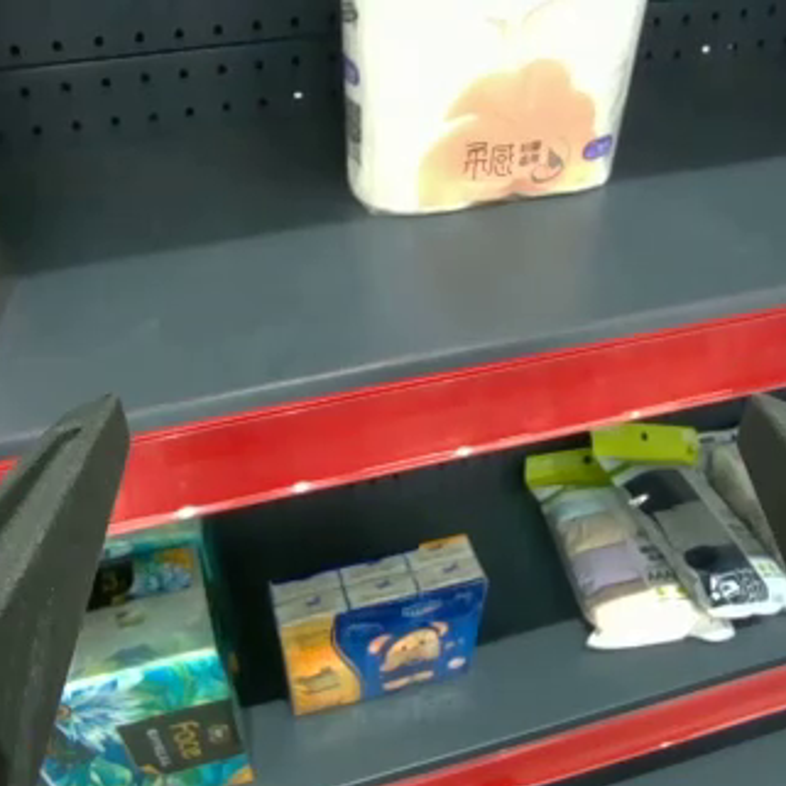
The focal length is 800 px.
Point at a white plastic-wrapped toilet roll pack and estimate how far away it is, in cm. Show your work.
Position in the image: (486, 77)
Opposite edges: (348, 106), (623, 106)
Size in pixels = 623 - 348 = 275 px
True size ≈ 15.4 cm
Depth = focal length * true size / size in pixels = 800 * 15.4 / 275 = 44.8 cm
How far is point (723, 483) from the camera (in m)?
0.831
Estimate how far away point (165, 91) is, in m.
0.535
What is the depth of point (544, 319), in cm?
37.2
